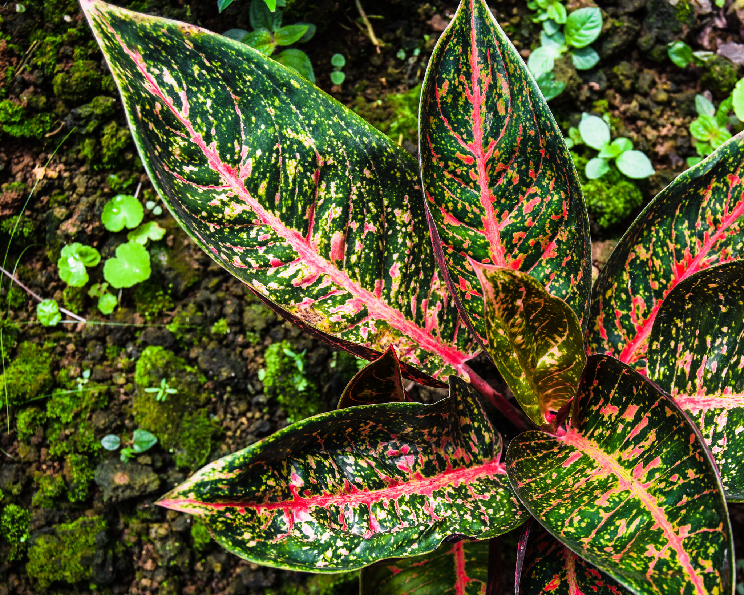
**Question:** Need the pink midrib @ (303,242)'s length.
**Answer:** about 20 cm

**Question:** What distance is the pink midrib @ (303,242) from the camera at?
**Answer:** about 26 cm

